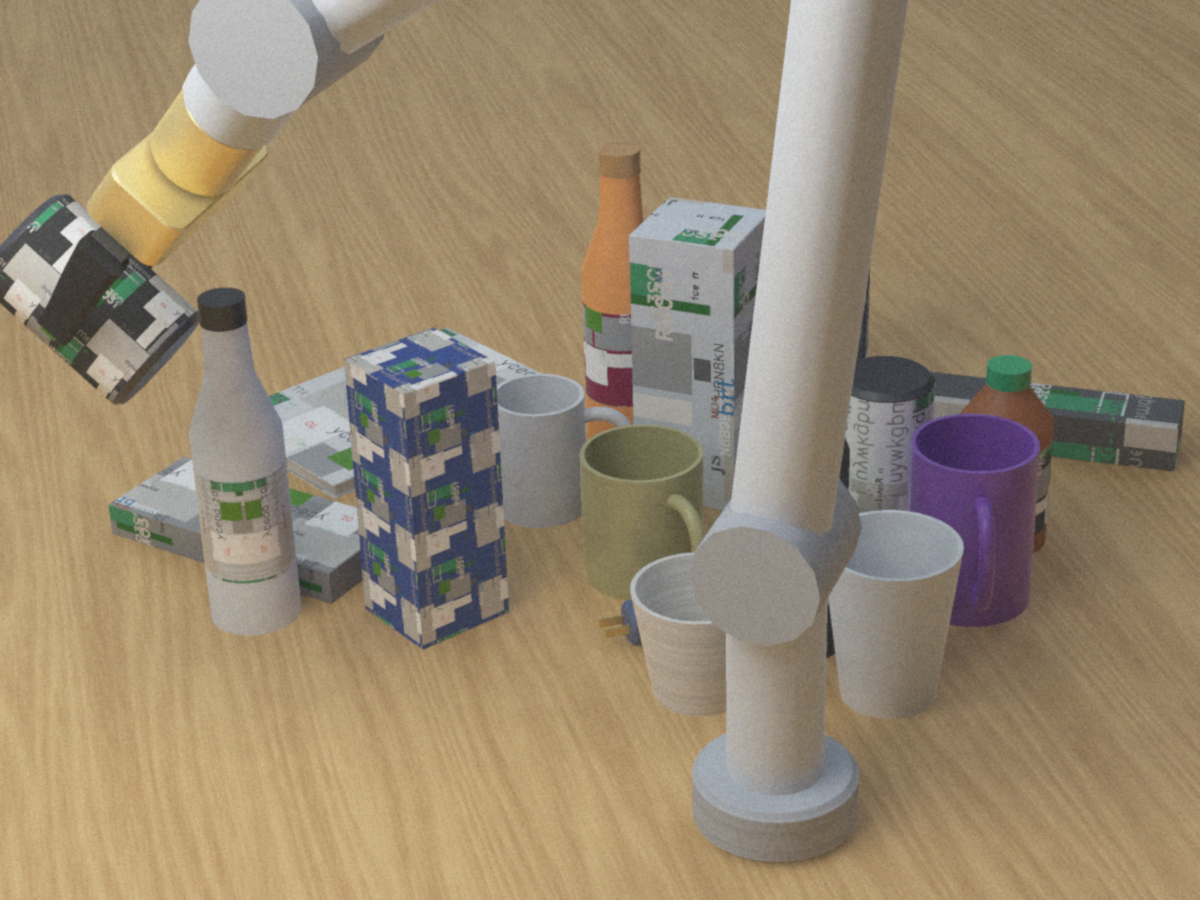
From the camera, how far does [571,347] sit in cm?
196.1

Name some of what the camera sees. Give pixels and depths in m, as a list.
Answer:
- box [428, 485]: 1.517 m

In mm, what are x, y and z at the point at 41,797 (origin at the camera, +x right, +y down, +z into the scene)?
(-333, 207, 1436)

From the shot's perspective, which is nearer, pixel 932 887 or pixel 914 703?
pixel 932 887

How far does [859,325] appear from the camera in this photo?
1231 mm

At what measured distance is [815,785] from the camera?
1.365m

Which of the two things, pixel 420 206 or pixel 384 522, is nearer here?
pixel 384 522

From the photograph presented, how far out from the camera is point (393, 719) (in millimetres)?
1497

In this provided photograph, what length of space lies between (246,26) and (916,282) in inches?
38.00

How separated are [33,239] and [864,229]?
49.0 centimetres

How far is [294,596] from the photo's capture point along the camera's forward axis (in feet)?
5.241

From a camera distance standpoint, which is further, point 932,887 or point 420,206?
point 420,206

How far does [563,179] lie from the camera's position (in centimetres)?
228.7

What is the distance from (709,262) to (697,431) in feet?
0.431

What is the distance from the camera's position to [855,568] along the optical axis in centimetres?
150.1

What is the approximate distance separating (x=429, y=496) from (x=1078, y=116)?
111.2 cm

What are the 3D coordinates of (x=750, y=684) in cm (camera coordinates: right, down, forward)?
(8.3, 12.9, 132.8)

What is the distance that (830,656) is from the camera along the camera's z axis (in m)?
1.545
